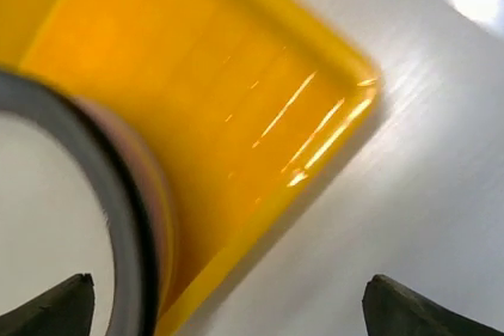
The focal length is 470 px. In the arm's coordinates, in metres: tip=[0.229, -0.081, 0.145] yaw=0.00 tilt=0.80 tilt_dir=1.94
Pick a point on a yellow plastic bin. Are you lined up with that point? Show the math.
Yellow plastic bin: at (145, 18)
Spot straight below the gripper: (319, 219)
Offset right in the image ≈ -0.119 m
Offset up in the image ≈ 0.134 m
Image right, in the arm's axes = (cos(yaw), sin(yaw)) = (cos(0.00), sin(0.00)) = (1.000, 0.000)
Image up, in the arm's axes = (-sin(yaw), cos(yaw)) = (0.000, 1.000)
Move = offset right · image right + offset up · image up = -0.119 · (1.000, 0.000) + 0.134 · (0.000, 1.000) = (-0.119, 0.134) m
Goal = tip + move = (0.229, -0.081) + (-0.119, 0.134) = (0.110, 0.053) m
Length of the move = √((-0.119)² + 0.134²) = 0.179 m
Lined up (within 0.02 m)? 0.179 ≥ 0.02, so no
